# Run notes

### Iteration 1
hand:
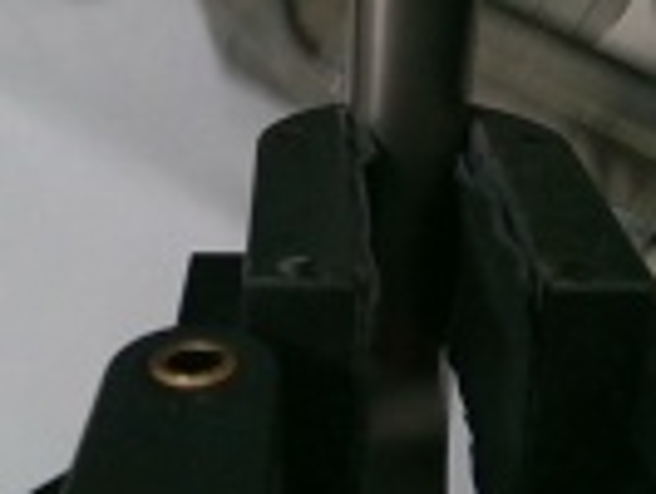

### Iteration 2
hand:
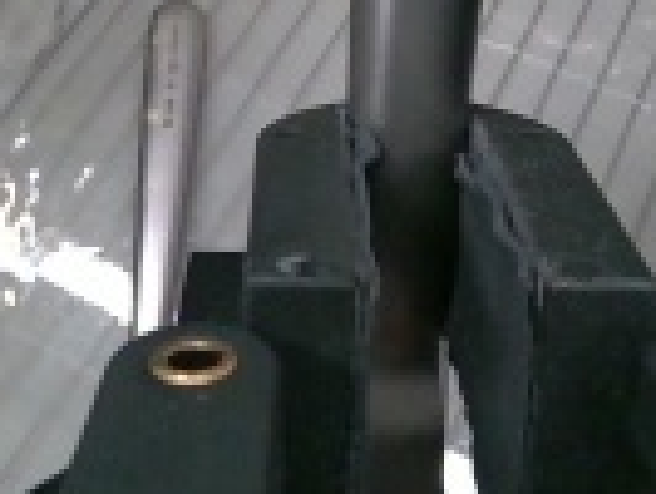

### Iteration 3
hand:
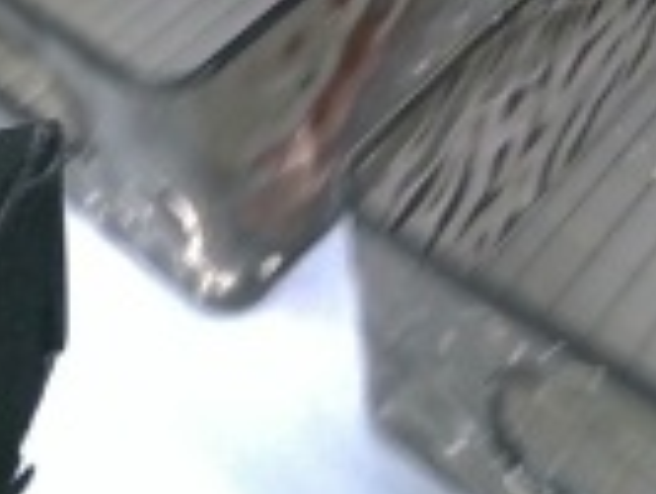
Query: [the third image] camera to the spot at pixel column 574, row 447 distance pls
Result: 17.0 centimeters
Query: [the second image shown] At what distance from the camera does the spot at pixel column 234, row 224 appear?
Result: 23.3 centimeters
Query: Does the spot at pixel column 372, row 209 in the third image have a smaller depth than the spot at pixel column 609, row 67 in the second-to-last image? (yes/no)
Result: yes
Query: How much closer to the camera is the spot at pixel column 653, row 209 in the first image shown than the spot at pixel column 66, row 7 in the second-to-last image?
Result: 7.1 centimeters
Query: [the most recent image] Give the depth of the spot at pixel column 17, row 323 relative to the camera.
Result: 8.4 centimeters
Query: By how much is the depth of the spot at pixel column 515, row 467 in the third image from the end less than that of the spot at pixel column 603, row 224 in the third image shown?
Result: 17.3 centimeters
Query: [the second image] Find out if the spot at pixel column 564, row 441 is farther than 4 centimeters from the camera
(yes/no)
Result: yes
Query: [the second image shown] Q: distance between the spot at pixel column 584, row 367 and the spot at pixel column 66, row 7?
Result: 20.2 centimeters
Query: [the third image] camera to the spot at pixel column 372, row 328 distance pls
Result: 19.3 centimeters
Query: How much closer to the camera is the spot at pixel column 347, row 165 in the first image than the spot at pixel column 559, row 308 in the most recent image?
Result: 15.1 centimeters
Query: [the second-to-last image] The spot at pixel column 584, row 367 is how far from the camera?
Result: 7.6 centimeters
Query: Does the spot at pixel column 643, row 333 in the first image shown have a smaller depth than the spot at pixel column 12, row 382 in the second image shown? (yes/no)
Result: yes
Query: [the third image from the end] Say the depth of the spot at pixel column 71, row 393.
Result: 22.1 centimeters
